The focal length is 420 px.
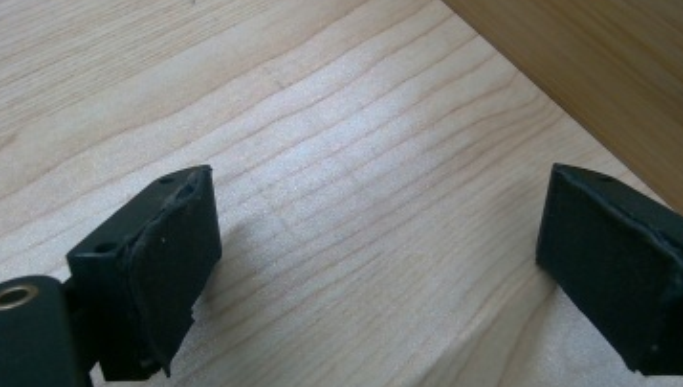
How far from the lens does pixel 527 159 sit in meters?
0.110

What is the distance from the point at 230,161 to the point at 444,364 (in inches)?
2.87

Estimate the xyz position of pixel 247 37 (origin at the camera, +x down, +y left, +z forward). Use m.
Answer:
(-0.048, 0.029, 0.131)

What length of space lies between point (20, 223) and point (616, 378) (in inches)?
5.69

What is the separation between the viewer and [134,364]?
0.064 metres

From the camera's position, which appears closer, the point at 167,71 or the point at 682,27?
the point at 682,27

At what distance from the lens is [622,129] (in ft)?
0.339

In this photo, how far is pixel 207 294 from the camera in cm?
9.7

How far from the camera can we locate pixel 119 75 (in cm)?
12.5

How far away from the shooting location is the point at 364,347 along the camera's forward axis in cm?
9.1

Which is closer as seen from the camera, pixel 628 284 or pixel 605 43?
pixel 628 284

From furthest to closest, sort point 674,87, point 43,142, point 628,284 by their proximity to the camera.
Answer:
point 43,142, point 674,87, point 628,284

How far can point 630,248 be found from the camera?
0.210ft

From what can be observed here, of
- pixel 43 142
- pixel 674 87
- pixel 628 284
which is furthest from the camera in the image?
pixel 43 142

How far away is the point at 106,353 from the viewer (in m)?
0.064

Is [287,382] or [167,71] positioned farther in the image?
[167,71]

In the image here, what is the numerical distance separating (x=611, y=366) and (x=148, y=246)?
0.097 metres

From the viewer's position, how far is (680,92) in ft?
0.286

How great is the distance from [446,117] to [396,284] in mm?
50

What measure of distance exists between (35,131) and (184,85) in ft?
0.137

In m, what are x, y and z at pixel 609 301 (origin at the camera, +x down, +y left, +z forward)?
(0.019, -0.046, 0.069)

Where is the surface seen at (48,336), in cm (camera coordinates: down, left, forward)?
(1.8, 3.7, 5.3)

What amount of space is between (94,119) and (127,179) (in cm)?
2.3
